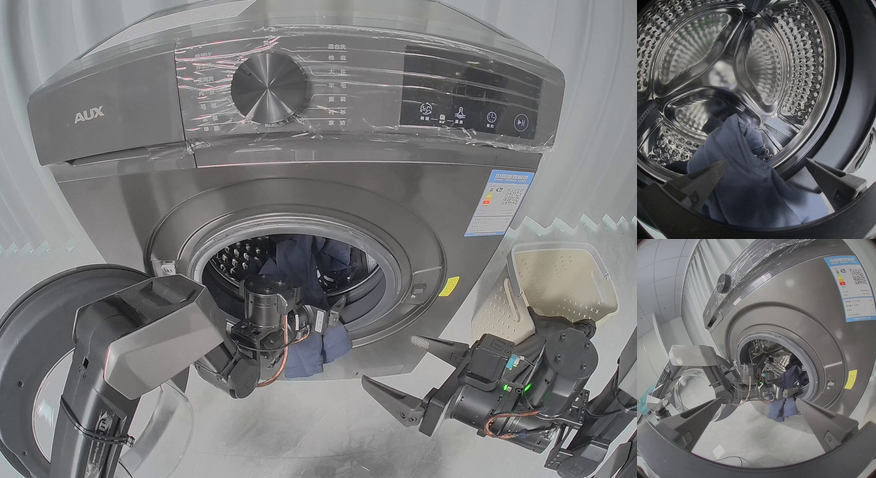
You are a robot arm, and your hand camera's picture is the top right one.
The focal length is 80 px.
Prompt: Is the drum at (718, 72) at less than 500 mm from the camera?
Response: Yes

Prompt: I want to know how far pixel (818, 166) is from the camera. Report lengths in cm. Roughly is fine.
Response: 6 cm

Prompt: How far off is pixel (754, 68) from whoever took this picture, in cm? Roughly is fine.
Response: 25 cm

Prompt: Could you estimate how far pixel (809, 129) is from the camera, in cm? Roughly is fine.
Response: 12 cm

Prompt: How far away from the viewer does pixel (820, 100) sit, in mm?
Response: 112 mm

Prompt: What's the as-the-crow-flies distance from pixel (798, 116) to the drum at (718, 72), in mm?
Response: 289 mm

